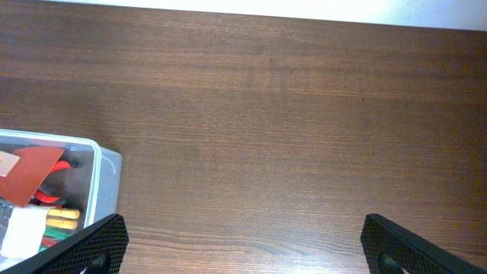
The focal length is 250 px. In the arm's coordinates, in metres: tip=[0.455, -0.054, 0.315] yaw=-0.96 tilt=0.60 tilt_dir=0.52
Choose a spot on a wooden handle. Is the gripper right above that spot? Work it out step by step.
Wooden handle: at (66, 213)
Where the gripper would land: (230, 188)
Gap right in the picture ≈ -0.243 m
Gap up in the picture ≈ -0.036 m
Picture right, in the arm's axes = (cos(yaw), sin(yaw)) = (cos(-0.96), sin(-0.96)) = (0.574, -0.819)
Picture up, in the arm's axes = (-sin(yaw), cos(yaw)) = (0.819, 0.574)
Move = gap right × picture right + gap up × picture up = -0.243 × (0.574, -0.819) + (-0.036) × (0.819, 0.574) = (-0.169, 0.178) m
Goal = tip + move = (0.455, -0.054) + (-0.169, 0.178) = (0.286, 0.124) m
Distance to move = √((-0.169)² + 0.178²) = 0.245 m
Lined up (within 0.02 m)? 0.245 ≥ 0.02, so no
